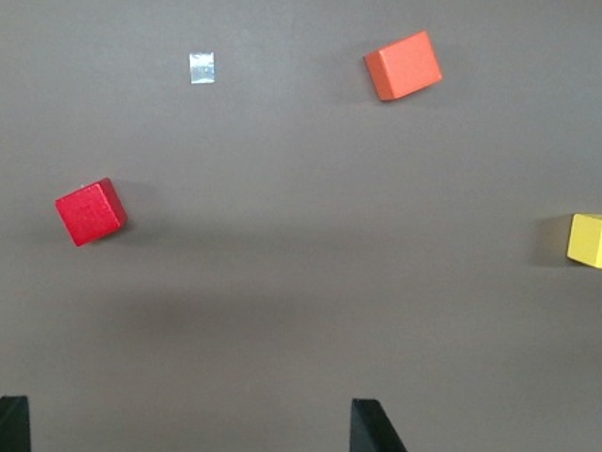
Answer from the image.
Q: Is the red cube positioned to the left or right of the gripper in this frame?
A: left
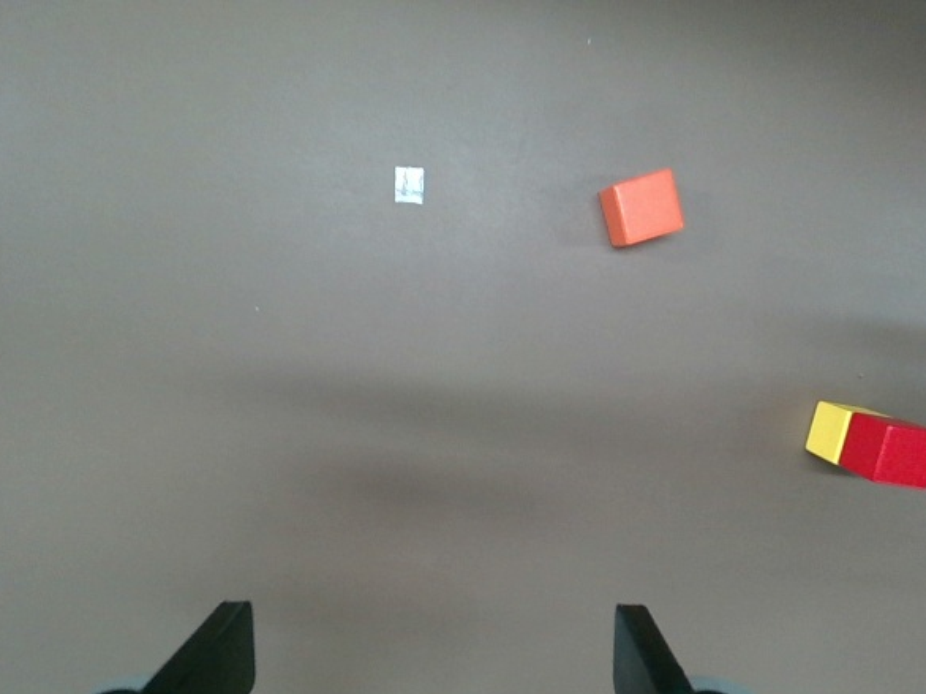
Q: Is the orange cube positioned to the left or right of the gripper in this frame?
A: right
